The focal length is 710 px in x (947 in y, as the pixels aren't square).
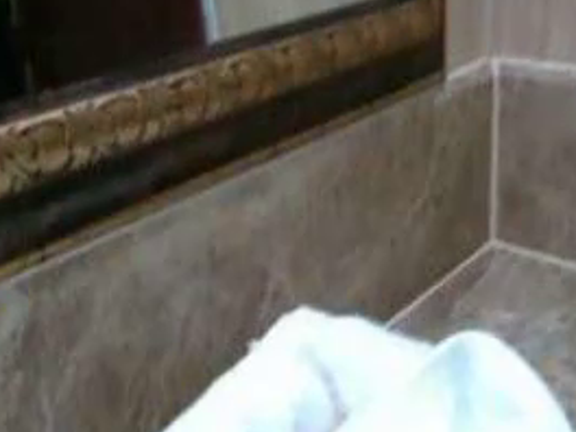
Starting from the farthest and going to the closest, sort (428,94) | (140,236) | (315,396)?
(428,94) > (140,236) > (315,396)

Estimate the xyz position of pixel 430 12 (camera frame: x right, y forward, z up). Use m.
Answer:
(0.100, 0.509, 0.105)

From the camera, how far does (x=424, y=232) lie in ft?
1.802

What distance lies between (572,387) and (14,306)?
0.335m

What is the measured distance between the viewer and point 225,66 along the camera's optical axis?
0.384m

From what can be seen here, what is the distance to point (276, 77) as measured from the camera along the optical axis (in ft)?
1.338

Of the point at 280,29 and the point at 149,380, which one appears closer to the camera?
the point at 149,380

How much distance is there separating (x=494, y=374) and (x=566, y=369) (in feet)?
0.981

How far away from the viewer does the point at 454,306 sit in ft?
1.797

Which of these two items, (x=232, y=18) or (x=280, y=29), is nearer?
(x=280, y=29)

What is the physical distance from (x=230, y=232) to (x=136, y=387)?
0.084m

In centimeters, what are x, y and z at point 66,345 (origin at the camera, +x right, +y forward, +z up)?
(-10.5, 34.6, -4.7)

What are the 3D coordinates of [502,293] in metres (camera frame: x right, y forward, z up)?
(0.171, 0.558, -0.046)

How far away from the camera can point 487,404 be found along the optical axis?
194mm

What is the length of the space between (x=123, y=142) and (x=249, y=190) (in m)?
0.093

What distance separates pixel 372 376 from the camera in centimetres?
21.5

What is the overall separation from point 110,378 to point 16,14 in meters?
1.081

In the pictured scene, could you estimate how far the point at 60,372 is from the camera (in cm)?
34.4

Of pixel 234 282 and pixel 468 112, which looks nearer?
pixel 234 282

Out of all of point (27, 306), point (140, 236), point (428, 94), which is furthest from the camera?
point (428, 94)

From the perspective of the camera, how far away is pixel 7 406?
327 millimetres

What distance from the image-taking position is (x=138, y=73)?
36.1 centimetres
